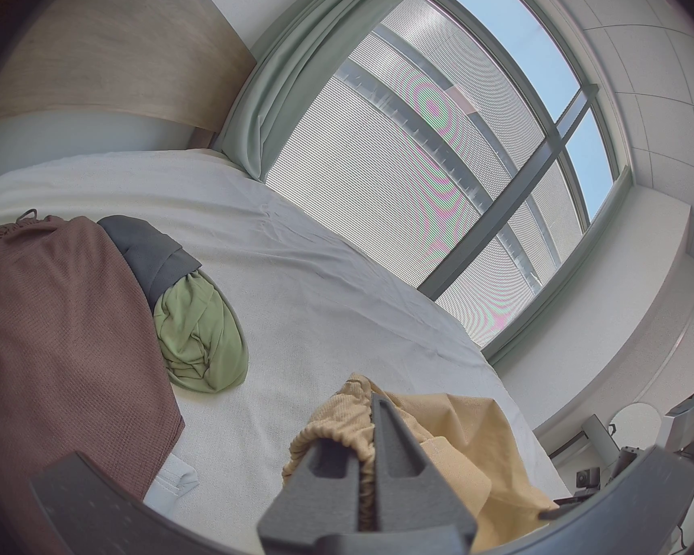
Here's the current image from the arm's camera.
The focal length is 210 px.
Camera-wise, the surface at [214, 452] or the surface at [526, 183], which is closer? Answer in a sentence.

Between the surface at [214, 452] and the surface at [526, 183], the one closer to the camera is the surface at [214, 452].

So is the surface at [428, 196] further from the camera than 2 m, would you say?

No.

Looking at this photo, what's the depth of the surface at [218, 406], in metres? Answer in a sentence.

Measured from the camera, the surface at [218, 406] is 0.170 m away.

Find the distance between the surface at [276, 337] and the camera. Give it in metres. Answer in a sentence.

Looking through the camera, the surface at [276, 337] is about 0.296 m away.

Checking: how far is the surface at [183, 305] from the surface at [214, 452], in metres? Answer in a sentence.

Going straight from the surface at [183, 305] to the surface at [214, 452] covers 0.148 m.

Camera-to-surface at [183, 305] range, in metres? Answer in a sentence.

The surface at [183, 305] lies at roughly 0.190 m from the camera.

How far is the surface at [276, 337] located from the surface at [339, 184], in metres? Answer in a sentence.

The 3D distance between the surface at [276, 337] and the surface at [339, 184] comes to 1.008 m.

